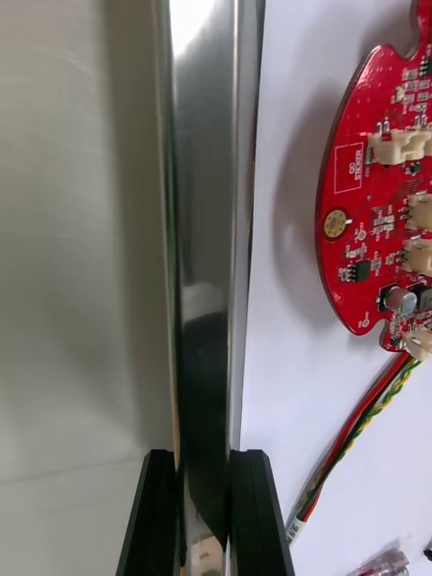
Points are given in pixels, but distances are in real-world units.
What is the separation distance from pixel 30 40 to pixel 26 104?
0.012 meters

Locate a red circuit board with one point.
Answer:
(382, 198)

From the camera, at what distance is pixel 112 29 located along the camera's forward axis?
7.6cm

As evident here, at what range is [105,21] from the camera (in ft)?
0.245

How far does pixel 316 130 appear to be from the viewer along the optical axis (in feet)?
0.349

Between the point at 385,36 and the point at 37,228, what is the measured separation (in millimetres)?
112

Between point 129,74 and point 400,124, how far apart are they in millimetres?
72

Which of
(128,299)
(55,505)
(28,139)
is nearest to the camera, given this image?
(28,139)

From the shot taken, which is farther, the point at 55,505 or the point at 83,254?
the point at 55,505

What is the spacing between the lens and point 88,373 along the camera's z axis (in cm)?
10.7

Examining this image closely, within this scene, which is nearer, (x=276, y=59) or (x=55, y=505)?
(x=276, y=59)

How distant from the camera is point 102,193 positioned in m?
0.088

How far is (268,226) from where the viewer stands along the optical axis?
11.3cm

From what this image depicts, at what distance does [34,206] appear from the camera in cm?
8.5

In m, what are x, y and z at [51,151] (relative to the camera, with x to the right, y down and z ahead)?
(-0.036, -0.031, 0.082)

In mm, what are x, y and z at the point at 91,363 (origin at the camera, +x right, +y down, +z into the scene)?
(-35, 23, 106)

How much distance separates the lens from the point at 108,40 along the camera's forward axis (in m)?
0.076
